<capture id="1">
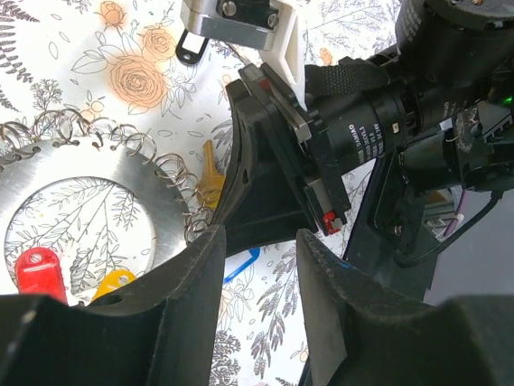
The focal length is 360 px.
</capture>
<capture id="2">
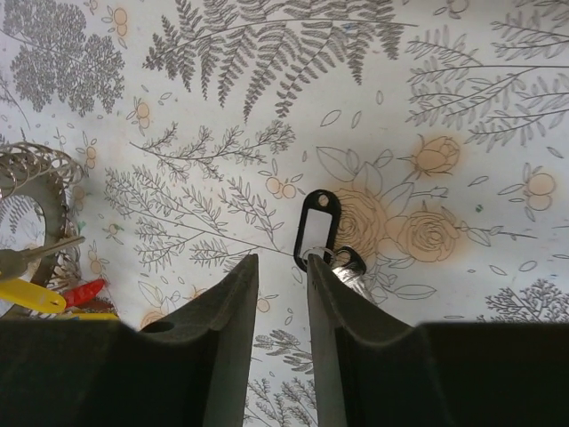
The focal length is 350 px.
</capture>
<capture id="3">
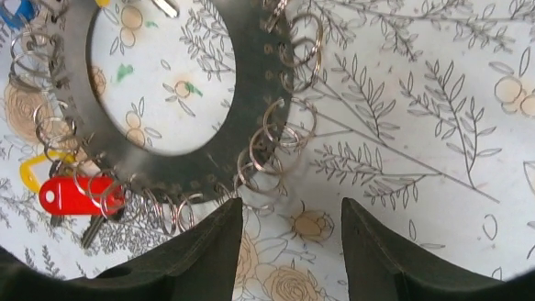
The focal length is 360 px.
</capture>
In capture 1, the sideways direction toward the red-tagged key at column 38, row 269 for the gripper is left.
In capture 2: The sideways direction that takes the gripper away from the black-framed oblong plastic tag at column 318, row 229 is left.
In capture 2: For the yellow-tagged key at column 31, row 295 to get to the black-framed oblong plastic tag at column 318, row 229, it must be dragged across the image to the right.
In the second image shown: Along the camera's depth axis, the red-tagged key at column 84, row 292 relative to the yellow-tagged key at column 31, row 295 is farther.
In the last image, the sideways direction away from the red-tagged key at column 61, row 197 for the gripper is right.
